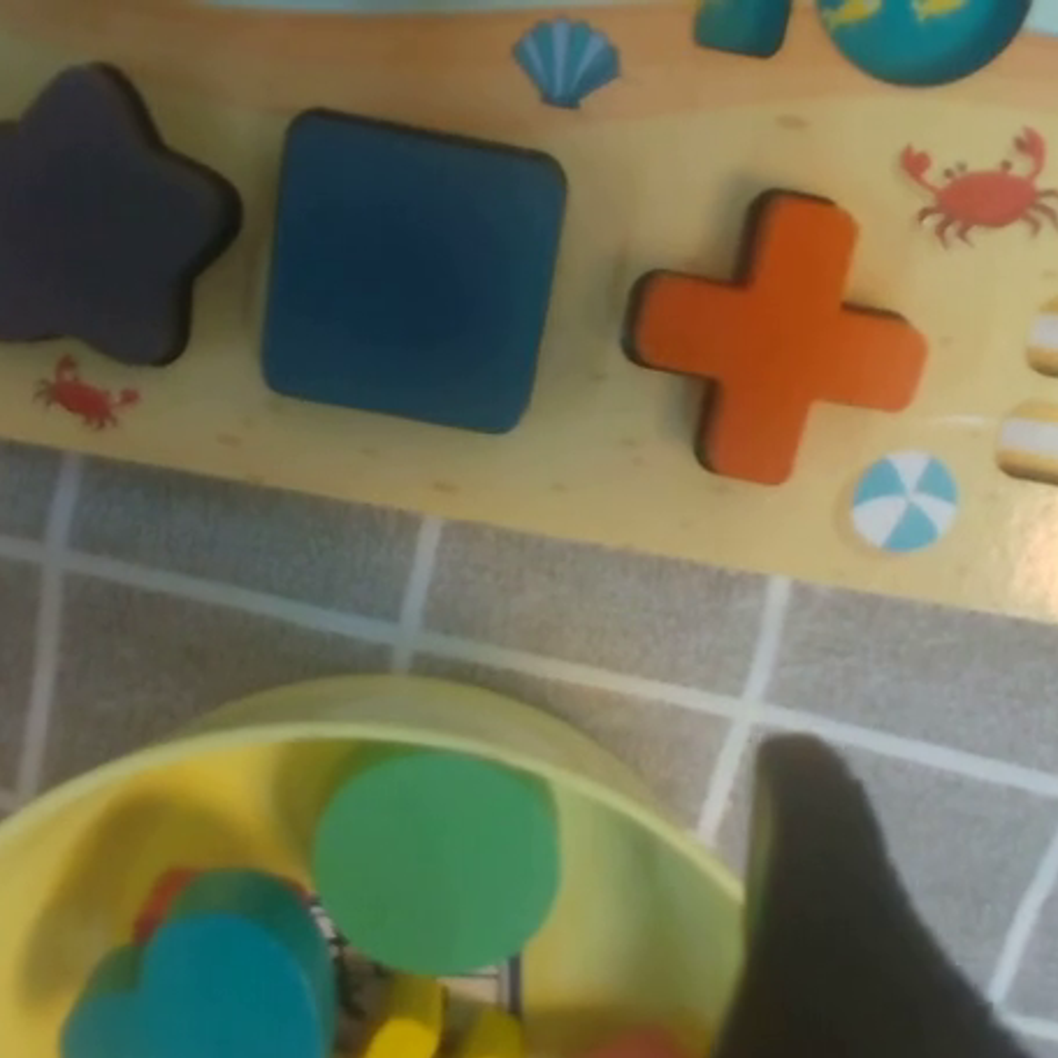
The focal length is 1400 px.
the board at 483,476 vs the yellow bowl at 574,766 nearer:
The yellow bowl
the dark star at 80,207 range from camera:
6.6 inches
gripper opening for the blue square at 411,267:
1.3 inches
